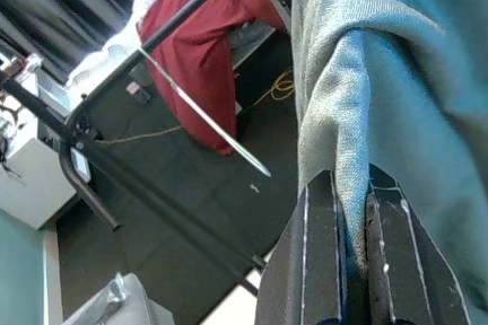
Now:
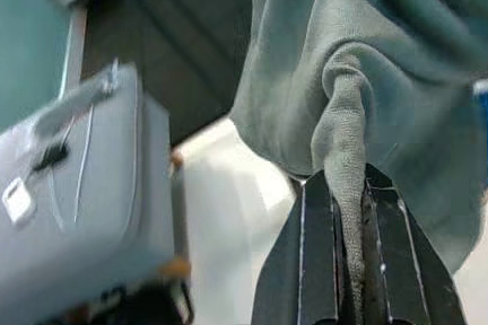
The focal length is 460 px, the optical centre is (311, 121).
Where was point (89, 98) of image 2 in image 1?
[98, 316]
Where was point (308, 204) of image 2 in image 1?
on the gripper
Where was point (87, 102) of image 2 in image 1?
[96, 320]
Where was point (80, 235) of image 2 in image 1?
out of view
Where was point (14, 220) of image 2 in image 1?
out of view
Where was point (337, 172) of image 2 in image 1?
moved
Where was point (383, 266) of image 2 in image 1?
on the gripper
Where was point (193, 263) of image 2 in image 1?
out of view
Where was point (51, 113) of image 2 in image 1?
out of view
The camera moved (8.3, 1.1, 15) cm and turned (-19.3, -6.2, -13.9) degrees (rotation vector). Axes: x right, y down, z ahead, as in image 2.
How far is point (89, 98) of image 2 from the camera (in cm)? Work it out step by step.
Same point in image 1: (98, 316)
Lens distortion: small
Corrected for the turn = (98, 316) rotated by (19.3, 6.2, 13.9) degrees = (148, 103)
Shift in x = 148 - 89 = 59 px
Pixels from centre = 148 - 311 = -163 px
Depth = (focal length * move right - pixels from centre * move ahead) / shift = (460 * 8.3 - (-163) * 15) / 59 = (3818 - (-2445)) / 59 = 6263 / 59 = 106.2 cm
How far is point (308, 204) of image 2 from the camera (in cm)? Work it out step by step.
Same point in image 1: it moves with the camera, so can't triangulate
Depth by eye: about 8.3 cm
